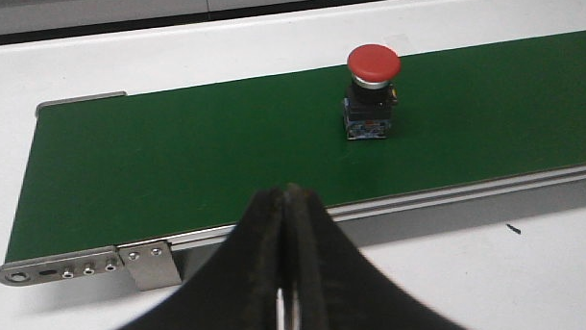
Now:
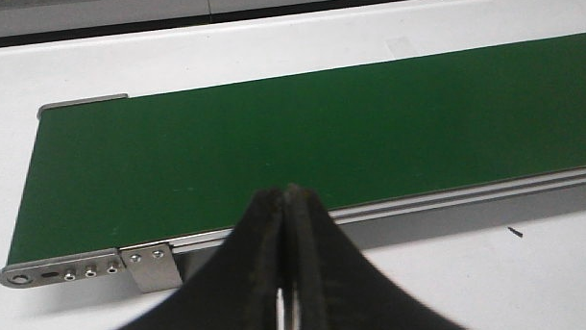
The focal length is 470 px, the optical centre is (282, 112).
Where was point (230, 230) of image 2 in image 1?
[227, 228]
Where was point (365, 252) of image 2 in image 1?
[363, 251]
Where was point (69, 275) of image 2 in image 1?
[67, 273]
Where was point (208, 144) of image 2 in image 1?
[206, 142]
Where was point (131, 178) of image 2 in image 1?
[128, 176]
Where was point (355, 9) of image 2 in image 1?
[354, 6]
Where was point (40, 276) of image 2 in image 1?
[38, 274]
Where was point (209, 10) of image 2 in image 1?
[208, 7]
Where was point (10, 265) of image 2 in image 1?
[7, 263]
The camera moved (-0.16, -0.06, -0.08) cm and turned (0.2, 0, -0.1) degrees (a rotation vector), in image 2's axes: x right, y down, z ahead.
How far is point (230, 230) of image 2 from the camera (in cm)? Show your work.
Same point in image 1: (227, 228)
Lens distortion: small
Corrected for the turn = (227, 228) rotated by (-0.2, 0, 0.1) degrees = (227, 230)
Shift in x = 227 - 230 = -3 px, too small to triangulate
Depth ≈ 33.4 cm
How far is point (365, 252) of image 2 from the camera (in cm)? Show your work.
Same point in image 1: (363, 251)
Lens distortion: small
Corrected for the turn = (363, 251) rotated by (-0.2, 0, 0.1) degrees = (363, 253)
Shift in x = 363 - 365 = -2 px, too small to triangulate
Depth ≈ 39.4 cm
